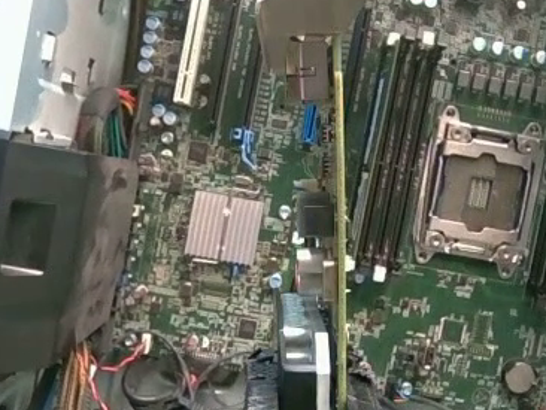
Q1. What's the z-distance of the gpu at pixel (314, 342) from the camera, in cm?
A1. 13.2 cm or so.

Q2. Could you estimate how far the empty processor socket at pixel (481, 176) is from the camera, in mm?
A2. 376 mm.

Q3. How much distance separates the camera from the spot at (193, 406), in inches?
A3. Close to 13.2 in.

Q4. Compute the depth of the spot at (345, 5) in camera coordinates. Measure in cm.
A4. Estimated at 12.8 cm.

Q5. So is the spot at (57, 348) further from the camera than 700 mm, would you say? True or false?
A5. False

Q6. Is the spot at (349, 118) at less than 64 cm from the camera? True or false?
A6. True

